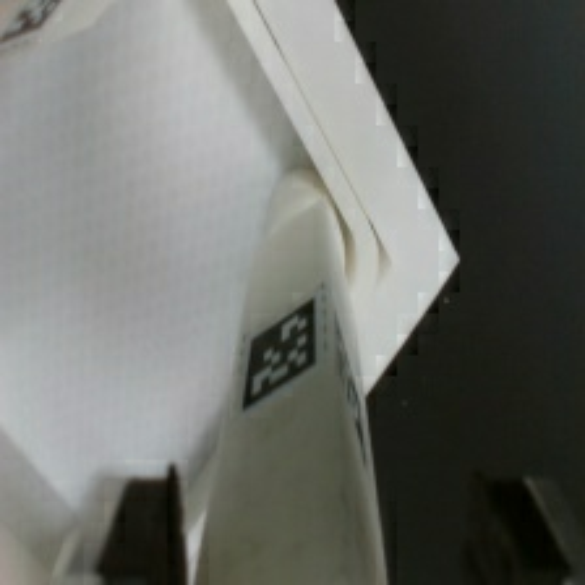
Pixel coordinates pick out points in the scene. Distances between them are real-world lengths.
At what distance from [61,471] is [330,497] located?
19.3cm

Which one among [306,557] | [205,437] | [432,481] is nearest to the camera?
[306,557]

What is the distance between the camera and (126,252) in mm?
193

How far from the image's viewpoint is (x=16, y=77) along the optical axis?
17.3 cm

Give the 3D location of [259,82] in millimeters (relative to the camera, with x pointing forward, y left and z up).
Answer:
(178, 16, 50)

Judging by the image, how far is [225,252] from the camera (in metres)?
0.20

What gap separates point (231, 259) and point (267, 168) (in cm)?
3.1

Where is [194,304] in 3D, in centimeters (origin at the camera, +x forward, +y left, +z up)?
(20.1, 5.0, -0.4)

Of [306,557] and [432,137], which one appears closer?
[306,557]

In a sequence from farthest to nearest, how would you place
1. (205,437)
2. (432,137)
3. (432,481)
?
1. (432,481)
2. (205,437)
3. (432,137)

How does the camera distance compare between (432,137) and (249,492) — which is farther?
(432,137)

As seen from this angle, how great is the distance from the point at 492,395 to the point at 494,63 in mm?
101

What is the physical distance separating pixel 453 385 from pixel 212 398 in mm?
129

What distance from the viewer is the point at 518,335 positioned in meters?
0.22

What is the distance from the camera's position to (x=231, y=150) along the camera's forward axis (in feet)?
0.60

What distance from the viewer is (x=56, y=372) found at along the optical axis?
8.11 inches

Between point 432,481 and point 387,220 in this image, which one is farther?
point 432,481

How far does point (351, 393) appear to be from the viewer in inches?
4.11

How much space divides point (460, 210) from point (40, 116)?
0.19 m

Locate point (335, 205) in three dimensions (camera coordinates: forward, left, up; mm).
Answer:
(170, -16, 19)

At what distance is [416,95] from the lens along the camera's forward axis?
186 mm

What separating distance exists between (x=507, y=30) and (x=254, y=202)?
0.12m

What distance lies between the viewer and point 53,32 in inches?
4.45
